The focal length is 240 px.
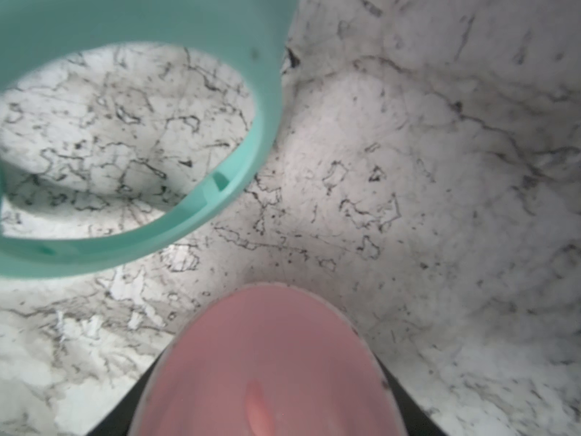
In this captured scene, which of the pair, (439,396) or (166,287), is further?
(439,396)

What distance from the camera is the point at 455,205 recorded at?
9.4 cm

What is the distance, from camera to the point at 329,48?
0.078 m

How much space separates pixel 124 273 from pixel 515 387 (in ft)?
0.559

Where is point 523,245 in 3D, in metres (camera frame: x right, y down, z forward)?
(0.085, 0.009, 0.100)

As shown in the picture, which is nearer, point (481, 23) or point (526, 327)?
point (481, 23)

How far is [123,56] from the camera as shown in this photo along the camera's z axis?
7.3cm

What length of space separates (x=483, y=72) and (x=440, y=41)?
0.056 ft

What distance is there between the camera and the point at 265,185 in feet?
0.284

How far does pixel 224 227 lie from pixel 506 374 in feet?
0.432

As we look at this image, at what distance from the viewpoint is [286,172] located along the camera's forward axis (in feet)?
0.282

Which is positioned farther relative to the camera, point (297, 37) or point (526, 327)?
point (526, 327)

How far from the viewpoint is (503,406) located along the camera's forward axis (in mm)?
119

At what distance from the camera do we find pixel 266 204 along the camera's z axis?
8.8cm

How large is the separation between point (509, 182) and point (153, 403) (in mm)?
132

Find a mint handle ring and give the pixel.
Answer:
(116,150)

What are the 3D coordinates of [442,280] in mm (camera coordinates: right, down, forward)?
(58, 22, 101)

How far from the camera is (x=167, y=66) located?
2.93 inches
